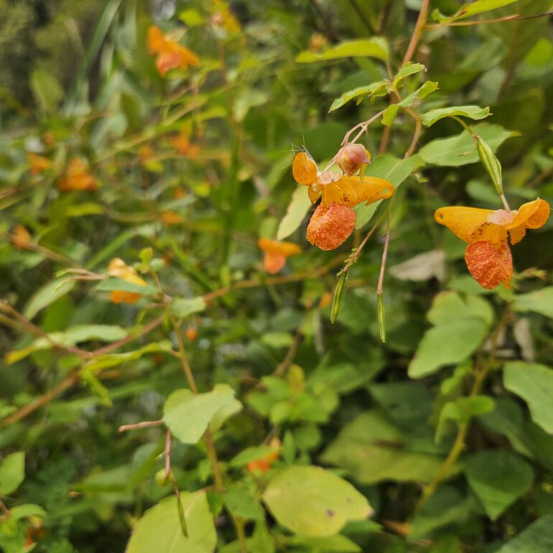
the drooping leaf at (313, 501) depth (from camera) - 20.5 cm
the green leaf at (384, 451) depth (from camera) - 26.3 cm
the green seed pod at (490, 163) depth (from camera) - 14.4 cm
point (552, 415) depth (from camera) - 20.0 cm
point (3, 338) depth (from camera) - 34.0 cm
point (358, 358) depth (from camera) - 28.9 cm
